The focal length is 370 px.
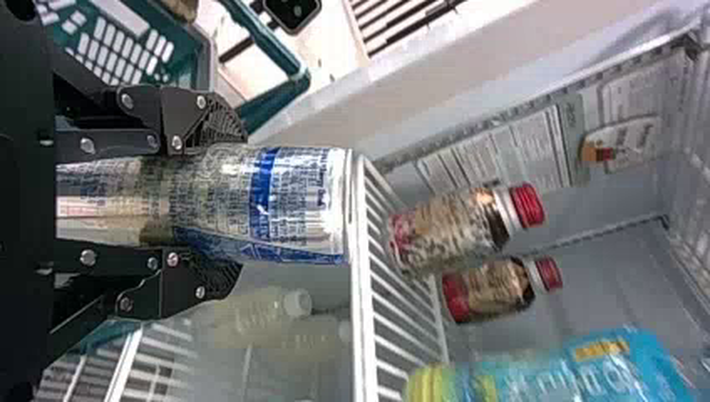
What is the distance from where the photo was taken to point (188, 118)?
15.1cm

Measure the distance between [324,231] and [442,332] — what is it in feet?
0.947

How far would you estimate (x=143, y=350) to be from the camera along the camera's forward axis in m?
0.390

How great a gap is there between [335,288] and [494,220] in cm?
35.2

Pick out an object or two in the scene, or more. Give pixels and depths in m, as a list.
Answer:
- held can [293, 201]: 0.149 m

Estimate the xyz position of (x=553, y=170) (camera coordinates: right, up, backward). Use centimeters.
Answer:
(21.3, 3.2, -39.9)

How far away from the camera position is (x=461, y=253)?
12.00 inches

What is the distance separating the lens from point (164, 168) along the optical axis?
15.6 cm

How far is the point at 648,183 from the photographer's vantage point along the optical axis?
0.423 meters

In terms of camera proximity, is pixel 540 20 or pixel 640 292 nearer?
pixel 540 20

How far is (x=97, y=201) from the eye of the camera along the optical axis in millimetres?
154

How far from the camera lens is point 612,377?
20.3cm

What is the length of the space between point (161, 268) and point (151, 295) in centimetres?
1.0

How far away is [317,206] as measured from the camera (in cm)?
14.8

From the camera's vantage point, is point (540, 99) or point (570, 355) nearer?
point (570, 355)

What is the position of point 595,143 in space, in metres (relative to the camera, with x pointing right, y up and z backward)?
(0.236, 0.056, -0.362)

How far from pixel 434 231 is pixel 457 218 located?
2.2 cm

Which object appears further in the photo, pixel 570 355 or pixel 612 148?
pixel 612 148
